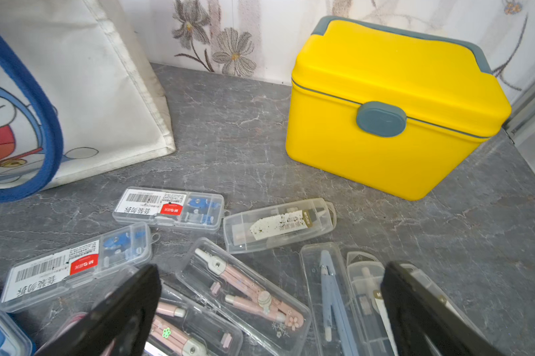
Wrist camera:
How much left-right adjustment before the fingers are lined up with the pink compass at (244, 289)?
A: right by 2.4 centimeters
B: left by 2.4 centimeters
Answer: B
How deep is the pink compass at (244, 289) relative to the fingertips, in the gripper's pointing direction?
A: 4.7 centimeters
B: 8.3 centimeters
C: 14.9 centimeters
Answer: B
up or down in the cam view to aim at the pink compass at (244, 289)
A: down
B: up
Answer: A
